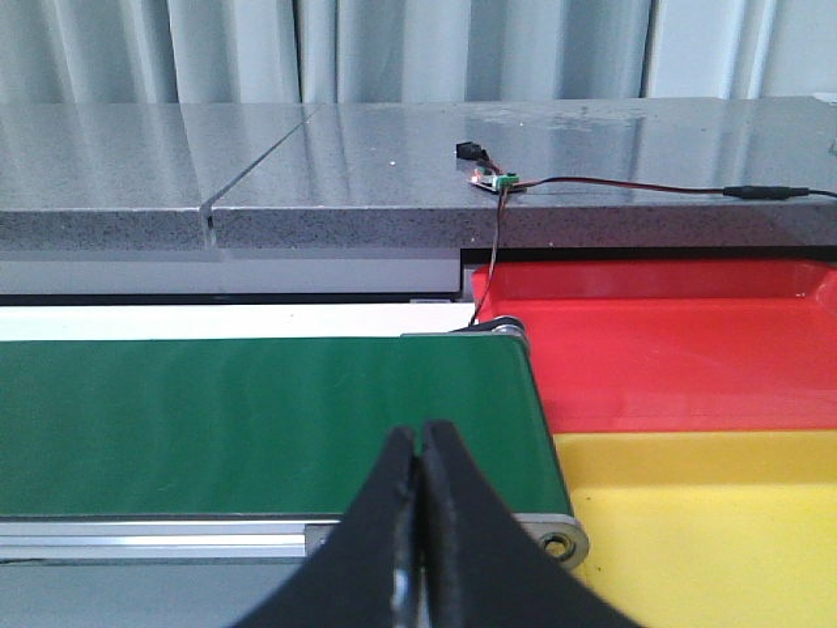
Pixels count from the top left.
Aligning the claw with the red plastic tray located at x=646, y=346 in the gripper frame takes 18.1 centimeters right and 14.7 centimeters down.
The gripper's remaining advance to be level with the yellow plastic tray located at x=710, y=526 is 18.4 centimeters.
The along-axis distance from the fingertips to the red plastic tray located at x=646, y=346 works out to 37.8 centimeters.
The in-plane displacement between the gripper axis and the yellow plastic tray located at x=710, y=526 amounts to 15.3 centimeters right and 16.3 centimeters down.
